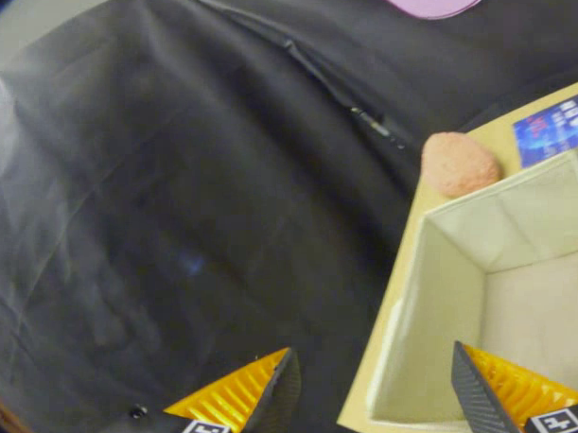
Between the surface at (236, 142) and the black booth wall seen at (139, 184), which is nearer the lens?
The black booth wall seen at (139, 184)
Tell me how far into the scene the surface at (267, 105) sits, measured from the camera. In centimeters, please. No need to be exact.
About 80 cm
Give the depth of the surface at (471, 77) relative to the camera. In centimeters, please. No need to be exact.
About 67 cm
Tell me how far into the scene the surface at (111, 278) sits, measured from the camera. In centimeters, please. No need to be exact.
About 55 cm
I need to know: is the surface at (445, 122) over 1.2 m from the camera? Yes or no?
No
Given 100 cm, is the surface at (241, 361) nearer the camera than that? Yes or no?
Yes
